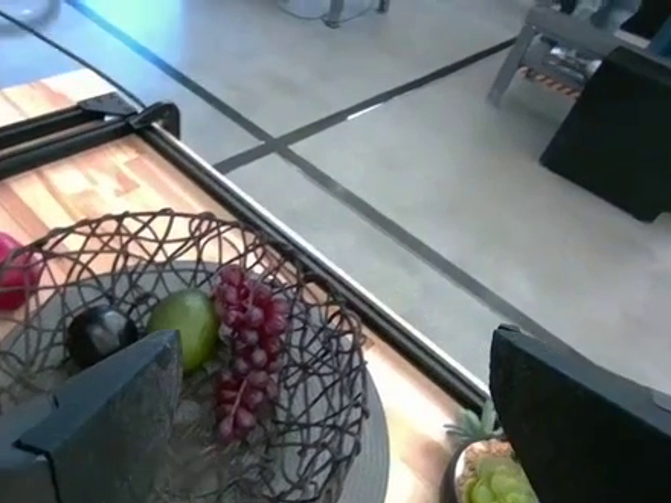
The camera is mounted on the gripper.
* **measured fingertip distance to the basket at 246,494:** 33.9 centimetres
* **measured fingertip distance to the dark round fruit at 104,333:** 37.0 centimetres
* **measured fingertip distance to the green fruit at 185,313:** 33.4 centimetres
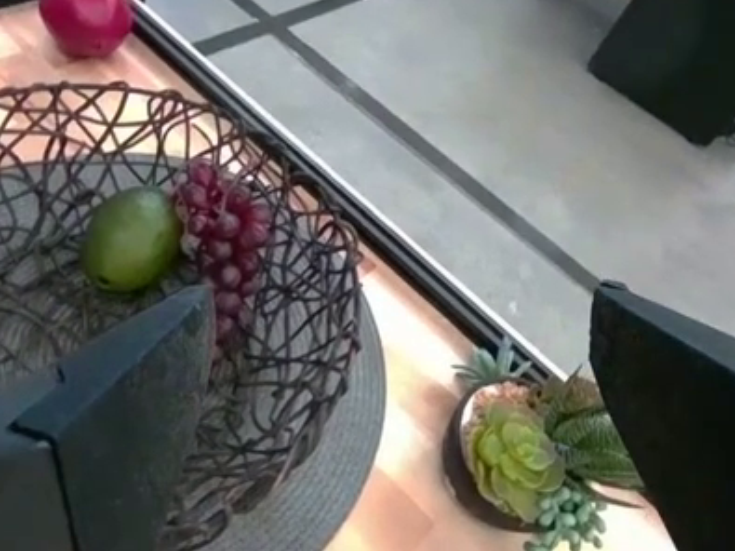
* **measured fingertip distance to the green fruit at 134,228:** 33.3 centimetres
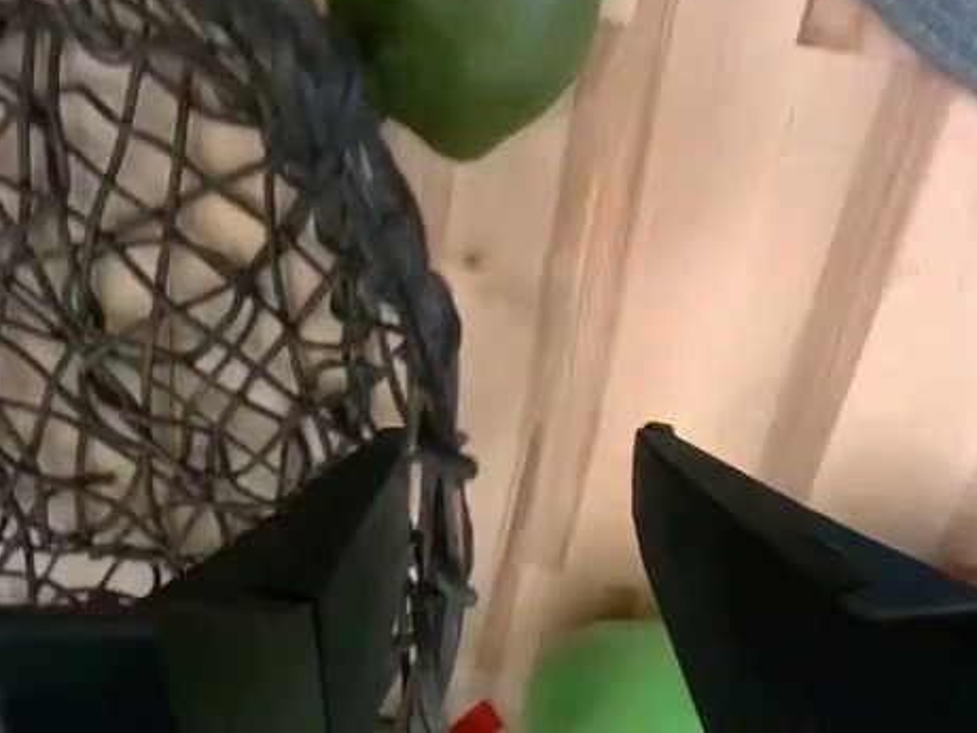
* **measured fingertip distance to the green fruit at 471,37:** 12.1 centimetres
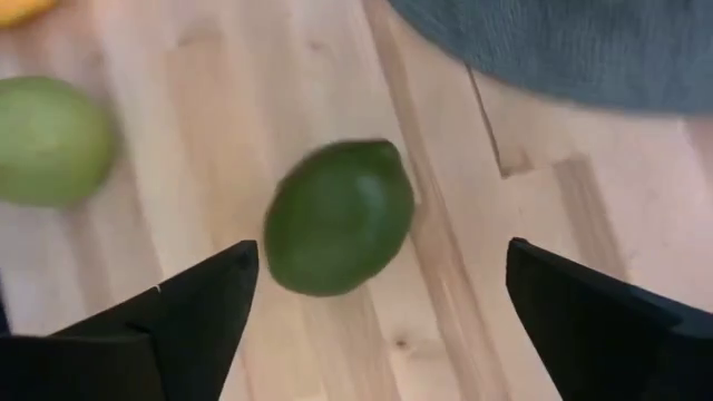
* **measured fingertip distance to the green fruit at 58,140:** 21.3 centimetres
